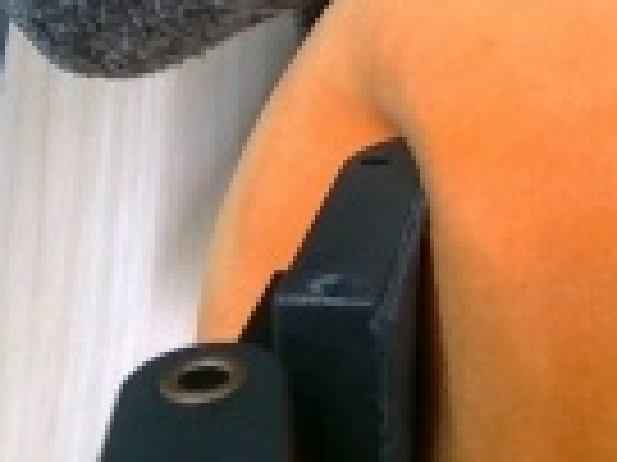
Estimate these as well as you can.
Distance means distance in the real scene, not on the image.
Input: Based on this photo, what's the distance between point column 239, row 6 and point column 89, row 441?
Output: approximately 9.7 cm
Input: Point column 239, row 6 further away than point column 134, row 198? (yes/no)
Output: no
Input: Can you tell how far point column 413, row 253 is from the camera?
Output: approximately 7.8 cm
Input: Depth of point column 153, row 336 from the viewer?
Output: approximately 21.4 cm
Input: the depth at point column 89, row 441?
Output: approximately 20.6 cm
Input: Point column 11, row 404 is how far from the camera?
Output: approximately 21.2 cm
